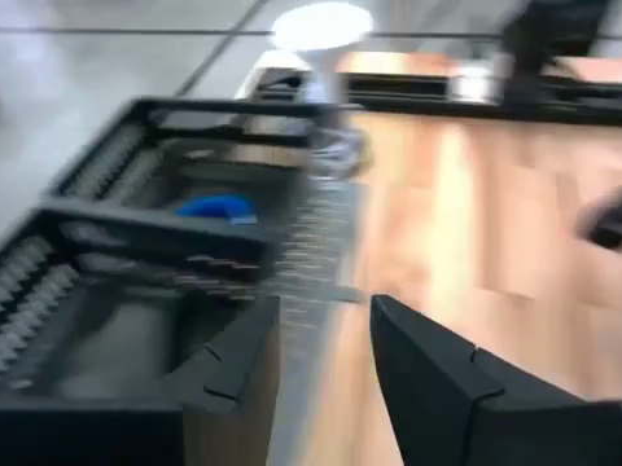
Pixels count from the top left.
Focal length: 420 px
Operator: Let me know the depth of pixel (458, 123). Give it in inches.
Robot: 22.8in
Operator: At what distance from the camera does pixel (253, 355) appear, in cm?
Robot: 7.0cm
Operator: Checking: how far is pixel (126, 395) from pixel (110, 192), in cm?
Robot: 14.3cm
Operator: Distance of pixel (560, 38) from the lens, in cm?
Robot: 47.1cm
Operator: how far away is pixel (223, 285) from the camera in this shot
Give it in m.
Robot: 0.236m
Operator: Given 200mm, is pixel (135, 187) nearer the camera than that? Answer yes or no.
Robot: no
